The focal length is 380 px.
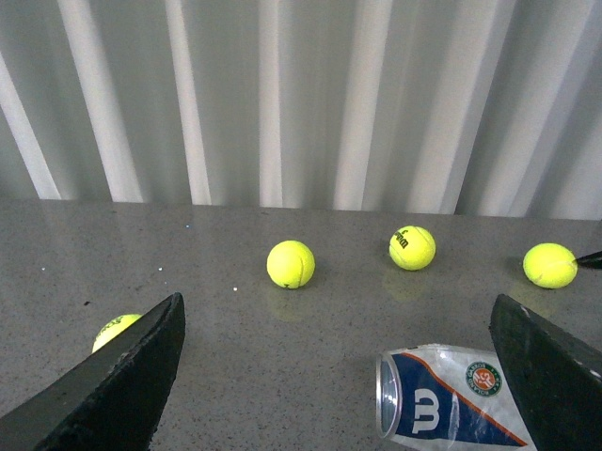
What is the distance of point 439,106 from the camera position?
0.652 metres

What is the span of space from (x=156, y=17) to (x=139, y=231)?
348mm

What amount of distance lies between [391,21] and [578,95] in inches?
14.10

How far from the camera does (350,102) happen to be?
0.644 metres

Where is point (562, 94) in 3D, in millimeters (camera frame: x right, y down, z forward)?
(436, -228, 619)

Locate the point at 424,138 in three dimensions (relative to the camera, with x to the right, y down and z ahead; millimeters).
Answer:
(228, -170, 689)

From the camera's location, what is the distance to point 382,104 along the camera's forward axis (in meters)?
0.641

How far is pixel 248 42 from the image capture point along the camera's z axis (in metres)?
0.596

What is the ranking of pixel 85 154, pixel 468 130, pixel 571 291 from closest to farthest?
pixel 571 291 → pixel 468 130 → pixel 85 154

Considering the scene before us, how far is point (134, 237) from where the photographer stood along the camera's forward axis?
64.1 centimetres

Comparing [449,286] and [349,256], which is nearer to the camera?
[449,286]

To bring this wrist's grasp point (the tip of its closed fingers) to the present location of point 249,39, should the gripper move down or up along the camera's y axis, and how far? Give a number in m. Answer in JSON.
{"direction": "up", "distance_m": 0.325}

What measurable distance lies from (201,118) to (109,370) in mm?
627

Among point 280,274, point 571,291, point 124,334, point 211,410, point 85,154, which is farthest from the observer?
point 85,154

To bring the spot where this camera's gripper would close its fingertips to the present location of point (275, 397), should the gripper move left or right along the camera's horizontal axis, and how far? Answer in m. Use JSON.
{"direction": "left", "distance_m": 0.035}

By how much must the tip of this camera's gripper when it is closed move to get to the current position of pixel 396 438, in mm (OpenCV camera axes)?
(74, 157, 219)

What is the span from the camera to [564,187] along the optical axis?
2.411 ft

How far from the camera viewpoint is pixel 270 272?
528mm

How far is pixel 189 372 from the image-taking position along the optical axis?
0.411 meters

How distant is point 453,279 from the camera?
0.574 m

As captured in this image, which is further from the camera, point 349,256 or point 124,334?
point 349,256

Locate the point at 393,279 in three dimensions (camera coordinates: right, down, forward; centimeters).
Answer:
(14.0, 7.3, 56.7)

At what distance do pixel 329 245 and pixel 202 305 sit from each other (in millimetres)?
240

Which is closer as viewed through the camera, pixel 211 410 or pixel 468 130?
pixel 211 410

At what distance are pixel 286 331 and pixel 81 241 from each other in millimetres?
397

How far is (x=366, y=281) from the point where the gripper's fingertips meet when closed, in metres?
0.469

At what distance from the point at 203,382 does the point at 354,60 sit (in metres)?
0.524
